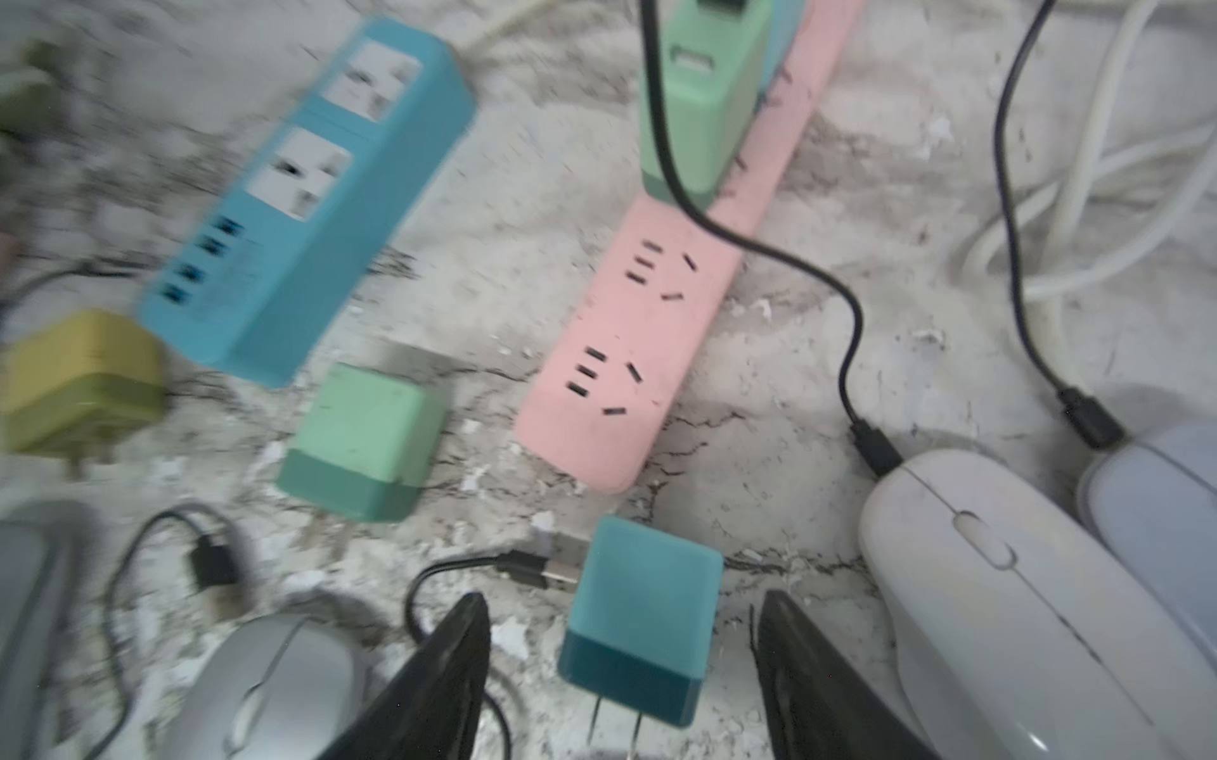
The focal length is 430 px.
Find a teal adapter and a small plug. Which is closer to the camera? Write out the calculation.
Teal adapter: pixel (638, 612), depth ~ 12.1 cm
Small plug: pixel (876, 450), depth ~ 14.6 cm
Depths: 12.1 < 14.6
Closer to the camera: teal adapter
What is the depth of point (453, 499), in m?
0.161
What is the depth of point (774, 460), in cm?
15.4
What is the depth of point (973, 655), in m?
0.116
